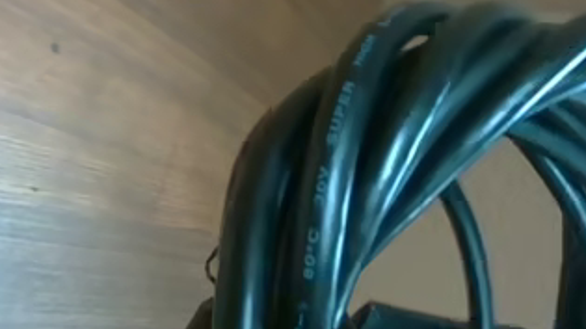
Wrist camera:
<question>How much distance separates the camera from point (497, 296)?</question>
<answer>about 81.2 cm</answer>
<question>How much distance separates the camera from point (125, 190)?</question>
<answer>about 44.7 cm</answer>
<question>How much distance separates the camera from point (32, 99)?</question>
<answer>about 35.9 cm</answer>
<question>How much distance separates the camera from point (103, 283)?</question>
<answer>about 44.0 cm</answer>
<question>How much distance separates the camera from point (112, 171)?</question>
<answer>about 43.2 cm</answer>
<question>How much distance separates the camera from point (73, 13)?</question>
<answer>about 37.8 cm</answer>
